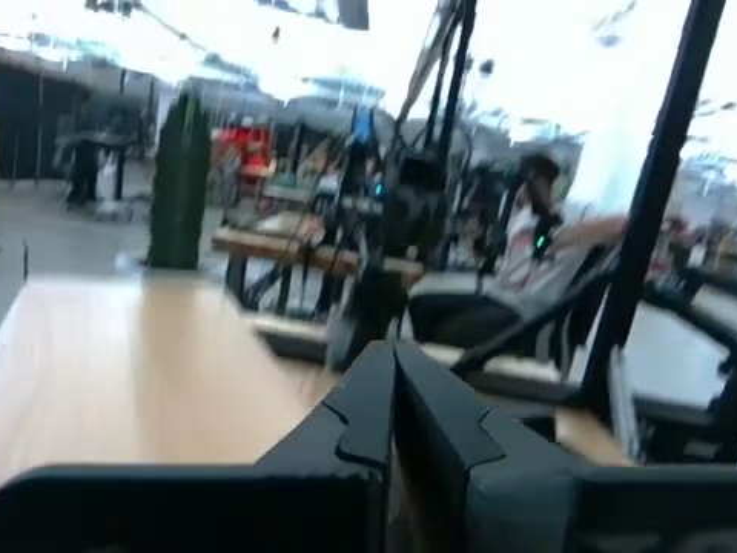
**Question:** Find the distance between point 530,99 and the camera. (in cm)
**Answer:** Approximately 470.2 cm.

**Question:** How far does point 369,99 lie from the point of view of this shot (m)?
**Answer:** Approximately 5.379 m.

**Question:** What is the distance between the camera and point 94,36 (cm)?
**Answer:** Approximately 518.1 cm.

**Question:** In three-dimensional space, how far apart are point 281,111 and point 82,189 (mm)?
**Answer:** Approximately 2475 mm.

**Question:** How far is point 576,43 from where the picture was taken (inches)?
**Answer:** Approximately 181.3 in.

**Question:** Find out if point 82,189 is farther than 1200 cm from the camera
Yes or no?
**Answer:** No.

